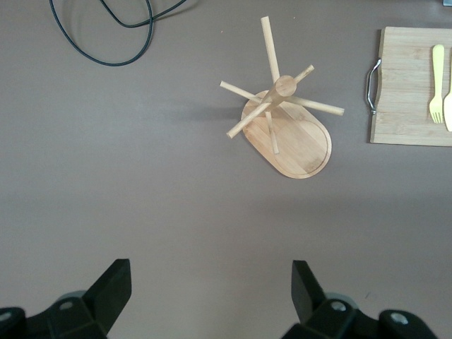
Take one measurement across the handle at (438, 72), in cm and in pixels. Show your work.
Physical span ≈ 10.0 cm
Endpoints: (438, 44), (438, 94)
Span in pixels = 94 − 44 = 50 px
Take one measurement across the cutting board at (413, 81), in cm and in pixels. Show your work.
Physical span ≈ 23.6 cm
Endpoints: (411, 144), (415, 28)
Span in pixels = √((415 − 411)² + (144 − 28)²) = 116 px
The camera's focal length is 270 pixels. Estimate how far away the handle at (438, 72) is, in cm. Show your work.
Distance from the camera = focal length × physical span / span in pixels = 270 × 10.0 / 50 = 54.0 cm
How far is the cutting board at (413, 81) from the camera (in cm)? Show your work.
Distance from the camera = focal length × physical span / span in pixels = 270 × 23.6 / 116 = 54.9 cm
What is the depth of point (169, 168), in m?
0.613
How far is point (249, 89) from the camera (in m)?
0.592
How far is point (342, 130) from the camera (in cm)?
59.9
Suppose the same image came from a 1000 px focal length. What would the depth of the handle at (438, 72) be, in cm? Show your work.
Distance from the camera = focal length × physical span / span in pixels = 1000 × 10.0 / 50 = 200.0 cm
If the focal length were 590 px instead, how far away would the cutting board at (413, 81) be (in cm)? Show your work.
Distance from the camera = focal length × physical span / span in pixels = 590 × 23.6 / 116 = 120.0 cm
